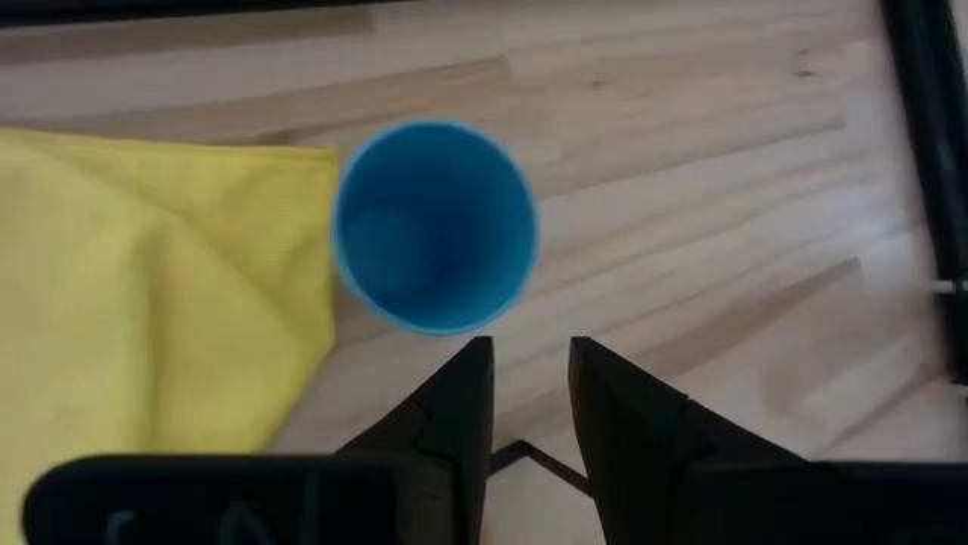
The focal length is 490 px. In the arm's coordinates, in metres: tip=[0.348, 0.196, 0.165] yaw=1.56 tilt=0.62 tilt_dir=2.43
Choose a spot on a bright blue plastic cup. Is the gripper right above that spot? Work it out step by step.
Bright blue plastic cup: pixel (436, 227)
Spot straight below the gripper: (374, 344)
Error right in the picture ~ 0.028 m
Error up in the picture ~ 0.063 m
Picture right, in the arm's axes = (cos(yaw), sin(yaw)) = (cos(1.56), sin(1.56)) = (0.011, 1.000)
Picture up, in the arm's axes = (-sin(yaw), cos(yaw)) = (-1.000, 0.011)
Move = error right * picture right + error up * picture up = 0.028 * (0.011, 1.000) + 0.063 * (-1.000, 0.011) = (-0.063, 0.029) m
Target = tip + move = (0.348, 0.196) + (-0.063, 0.029) = (0.285, 0.225) m
Length of the move = sqrt((-0.063)**2 + 0.029**2) = 0.069 m
Lined up (within 0.02 m)? 0.069 >= 0.02, so no
